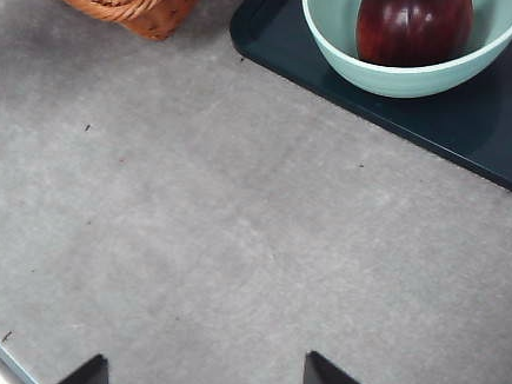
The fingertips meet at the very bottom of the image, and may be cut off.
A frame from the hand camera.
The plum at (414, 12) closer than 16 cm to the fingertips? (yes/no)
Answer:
No.
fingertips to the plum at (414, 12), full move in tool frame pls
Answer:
10.9 cm to the right, 8.4 cm up and 19.6 cm forward.
